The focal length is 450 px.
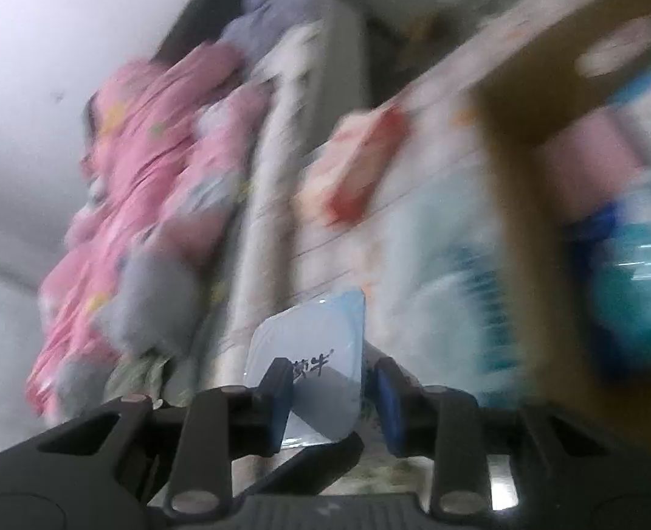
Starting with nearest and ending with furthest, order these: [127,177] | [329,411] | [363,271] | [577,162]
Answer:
1. [329,411]
2. [577,162]
3. [363,271]
4. [127,177]

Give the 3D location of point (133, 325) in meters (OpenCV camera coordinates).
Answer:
(-0.327, 0.101, 0.719)

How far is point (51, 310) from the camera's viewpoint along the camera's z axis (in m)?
1.641

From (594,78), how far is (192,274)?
0.741m

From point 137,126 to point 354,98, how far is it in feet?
2.709

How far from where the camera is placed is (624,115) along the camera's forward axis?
29.7cm

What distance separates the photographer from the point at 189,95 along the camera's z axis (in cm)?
150.3

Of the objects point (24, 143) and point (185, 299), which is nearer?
point (185, 299)

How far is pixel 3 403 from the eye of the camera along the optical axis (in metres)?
2.132

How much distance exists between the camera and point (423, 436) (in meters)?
0.088

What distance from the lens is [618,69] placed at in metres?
0.297

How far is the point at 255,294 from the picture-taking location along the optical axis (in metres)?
0.653

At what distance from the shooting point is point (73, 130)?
7.653 feet

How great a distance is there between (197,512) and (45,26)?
2.537 metres

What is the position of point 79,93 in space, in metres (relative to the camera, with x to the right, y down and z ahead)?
(-1.359, -0.950, 2.118)

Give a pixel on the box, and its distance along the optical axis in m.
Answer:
(510, 147), 0.350 m

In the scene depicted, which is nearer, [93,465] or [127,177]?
[93,465]

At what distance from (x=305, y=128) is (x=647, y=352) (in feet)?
2.858
